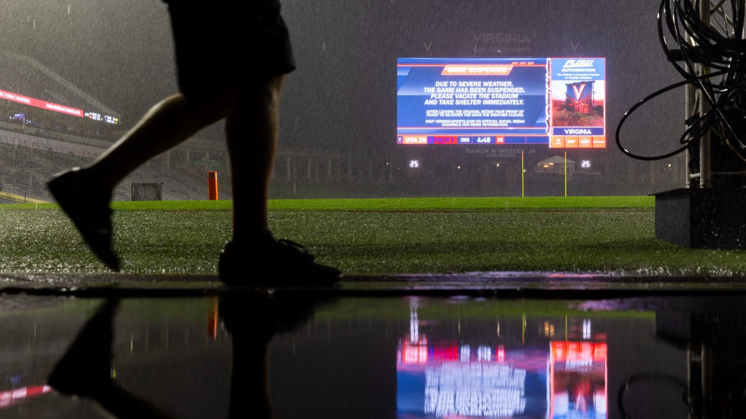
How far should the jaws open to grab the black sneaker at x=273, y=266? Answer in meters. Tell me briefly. Something like 0.11 metres.
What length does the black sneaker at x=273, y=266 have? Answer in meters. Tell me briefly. Approximately 0.30 metres.
